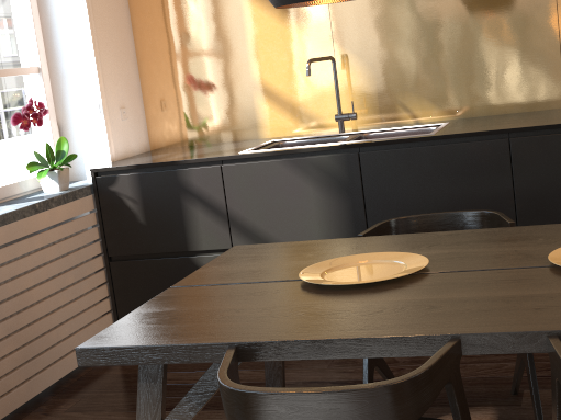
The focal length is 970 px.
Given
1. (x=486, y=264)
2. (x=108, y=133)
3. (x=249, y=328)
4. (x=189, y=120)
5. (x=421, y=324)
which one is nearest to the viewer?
(x=421, y=324)

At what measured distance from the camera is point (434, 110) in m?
4.68

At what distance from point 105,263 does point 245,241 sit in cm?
71

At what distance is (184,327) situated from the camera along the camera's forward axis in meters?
2.33

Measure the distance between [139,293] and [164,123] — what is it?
102 centimetres

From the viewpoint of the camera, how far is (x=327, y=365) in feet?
13.3

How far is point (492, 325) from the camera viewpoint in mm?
2022

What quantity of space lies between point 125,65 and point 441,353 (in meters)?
3.41

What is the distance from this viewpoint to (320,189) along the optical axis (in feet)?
13.7

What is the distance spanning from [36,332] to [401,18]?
7.29 feet

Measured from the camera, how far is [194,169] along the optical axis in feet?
14.3

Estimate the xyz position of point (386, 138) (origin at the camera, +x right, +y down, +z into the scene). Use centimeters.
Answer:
(45, -30, 412)

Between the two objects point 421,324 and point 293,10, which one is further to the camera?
point 293,10

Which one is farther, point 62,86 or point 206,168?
point 62,86

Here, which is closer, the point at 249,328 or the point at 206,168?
the point at 249,328

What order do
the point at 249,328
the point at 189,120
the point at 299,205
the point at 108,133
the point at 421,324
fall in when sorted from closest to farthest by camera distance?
the point at 421,324, the point at 249,328, the point at 299,205, the point at 108,133, the point at 189,120

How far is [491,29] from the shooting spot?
453cm

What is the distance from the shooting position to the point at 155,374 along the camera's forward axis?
2304mm

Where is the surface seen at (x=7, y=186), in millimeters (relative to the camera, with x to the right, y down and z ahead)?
(-1204, -102, 4314)

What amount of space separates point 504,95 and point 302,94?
995 millimetres

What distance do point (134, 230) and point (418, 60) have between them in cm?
158

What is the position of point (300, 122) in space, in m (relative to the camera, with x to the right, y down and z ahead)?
(0.10, -0.44, 4.89)

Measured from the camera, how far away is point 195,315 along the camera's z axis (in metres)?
2.43
